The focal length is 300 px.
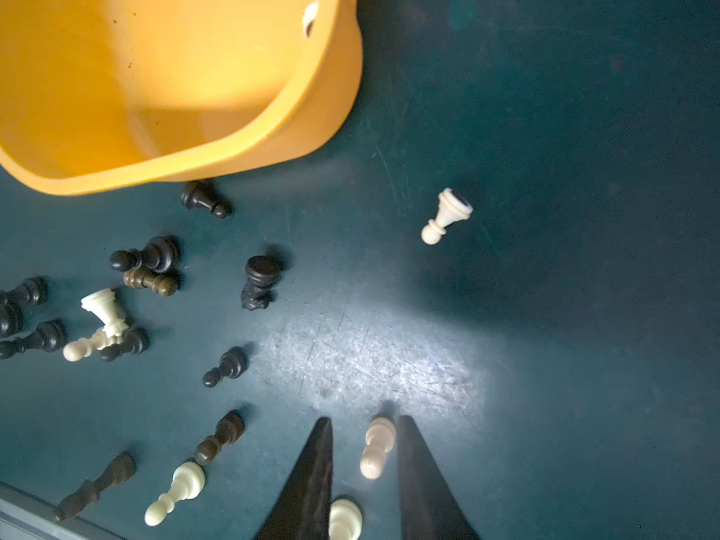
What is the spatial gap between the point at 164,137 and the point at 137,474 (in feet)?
0.742

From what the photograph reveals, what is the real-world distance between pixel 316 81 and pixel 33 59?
0.488 ft

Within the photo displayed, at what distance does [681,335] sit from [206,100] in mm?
252

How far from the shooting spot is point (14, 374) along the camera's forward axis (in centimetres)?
24.5

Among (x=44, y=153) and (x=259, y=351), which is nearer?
(x=44, y=153)

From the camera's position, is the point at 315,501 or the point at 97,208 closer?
the point at 315,501

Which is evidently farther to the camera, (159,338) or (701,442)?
(159,338)

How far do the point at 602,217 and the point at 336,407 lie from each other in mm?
157

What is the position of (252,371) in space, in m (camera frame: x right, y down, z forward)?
(-0.067, 0.058, 0.186)

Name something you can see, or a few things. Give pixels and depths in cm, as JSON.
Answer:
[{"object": "cream pawn", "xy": [378, 446], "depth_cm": 15.5}]

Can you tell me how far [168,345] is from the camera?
20.1 centimetres

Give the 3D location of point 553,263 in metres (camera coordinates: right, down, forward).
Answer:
(0.088, -0.003, 0.139)

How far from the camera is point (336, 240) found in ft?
0.535

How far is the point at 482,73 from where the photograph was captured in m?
0.136

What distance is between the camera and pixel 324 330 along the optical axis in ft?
0.561

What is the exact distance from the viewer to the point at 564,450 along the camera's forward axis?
14.8cm

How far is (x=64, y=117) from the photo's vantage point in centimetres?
14.1

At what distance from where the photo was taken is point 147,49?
6.63 inches
